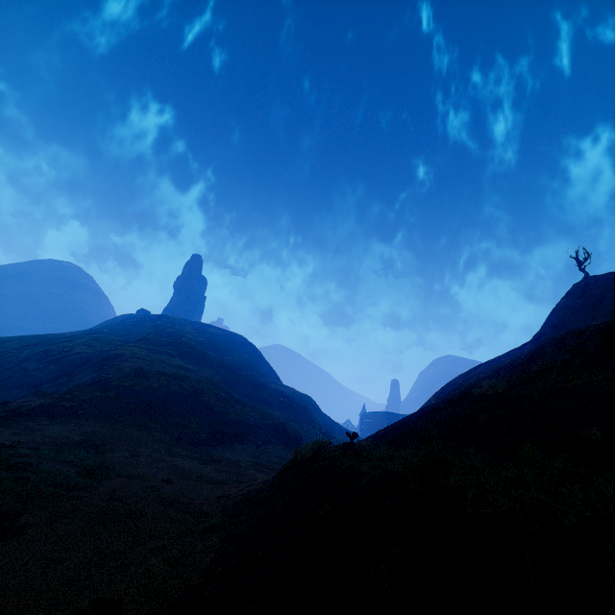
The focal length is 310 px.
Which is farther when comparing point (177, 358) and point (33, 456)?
point (177, 358)

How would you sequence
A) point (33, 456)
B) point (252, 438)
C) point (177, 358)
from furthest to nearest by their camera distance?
1. point (177, 358)
2. point (252, 438)
3. point (33, 456)

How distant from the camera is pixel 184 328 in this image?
73.6m

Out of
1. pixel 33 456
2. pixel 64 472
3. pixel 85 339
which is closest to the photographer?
pixel 64 472

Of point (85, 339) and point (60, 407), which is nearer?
point (60, 407)

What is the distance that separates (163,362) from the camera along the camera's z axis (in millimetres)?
45344

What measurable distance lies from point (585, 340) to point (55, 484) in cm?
1772

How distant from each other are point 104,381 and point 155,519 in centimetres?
2654

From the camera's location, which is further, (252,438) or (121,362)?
(121,362)

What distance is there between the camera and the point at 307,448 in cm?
909

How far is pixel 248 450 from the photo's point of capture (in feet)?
94.9

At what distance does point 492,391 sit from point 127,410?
27.5 meters

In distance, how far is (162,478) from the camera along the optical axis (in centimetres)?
1327

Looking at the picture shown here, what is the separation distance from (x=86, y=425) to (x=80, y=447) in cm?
621

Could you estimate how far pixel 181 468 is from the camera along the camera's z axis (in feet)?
52.9

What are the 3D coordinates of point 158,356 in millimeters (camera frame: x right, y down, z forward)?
(-23143, 7665, 47625)

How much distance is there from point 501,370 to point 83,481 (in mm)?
16481

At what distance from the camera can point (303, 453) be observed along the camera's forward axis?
8844mm

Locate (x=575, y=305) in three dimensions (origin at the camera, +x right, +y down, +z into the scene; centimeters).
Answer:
(2561, -23, 2942)

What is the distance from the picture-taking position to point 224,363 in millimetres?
60938

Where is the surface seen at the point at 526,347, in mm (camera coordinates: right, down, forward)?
(19206, 3504, 27016)

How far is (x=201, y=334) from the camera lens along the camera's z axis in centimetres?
7181

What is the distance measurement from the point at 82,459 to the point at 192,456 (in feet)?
24.1
